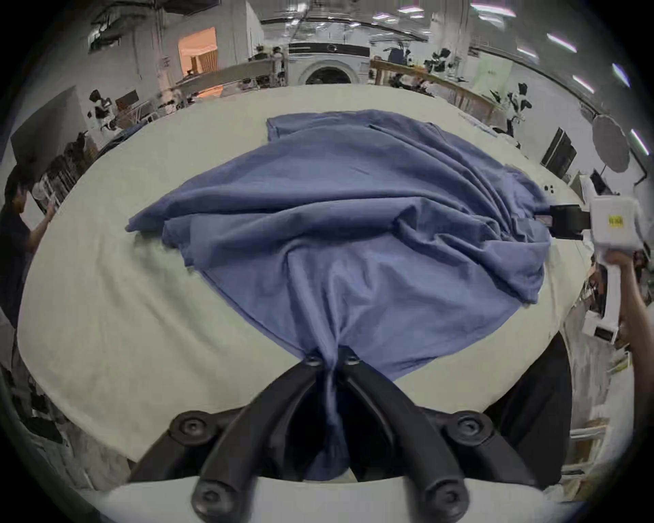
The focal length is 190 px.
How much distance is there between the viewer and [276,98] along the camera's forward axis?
0.45 metres

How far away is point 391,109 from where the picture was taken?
422 mm

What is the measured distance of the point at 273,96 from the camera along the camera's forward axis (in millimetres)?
470

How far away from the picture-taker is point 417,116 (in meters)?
0.41

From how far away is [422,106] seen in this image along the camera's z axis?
0.52 meters

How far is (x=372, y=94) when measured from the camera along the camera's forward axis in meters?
0.54

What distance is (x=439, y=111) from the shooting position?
1.700ft

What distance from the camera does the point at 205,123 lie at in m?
0.34

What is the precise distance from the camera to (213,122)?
13.31 inches
